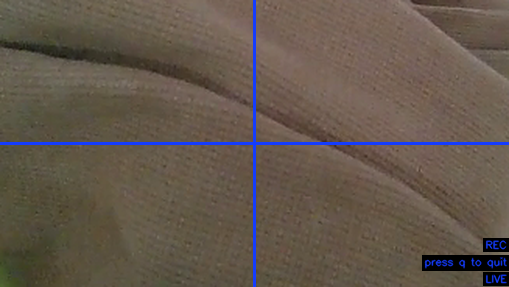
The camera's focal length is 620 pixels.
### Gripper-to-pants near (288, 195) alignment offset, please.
To face the pants near (288, 195) head-on, the hand should translate 0.1 inches left and 0.8 inches up.

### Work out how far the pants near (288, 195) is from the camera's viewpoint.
The distance between the lens and the pants near (288, 195) is 3.2 inches.

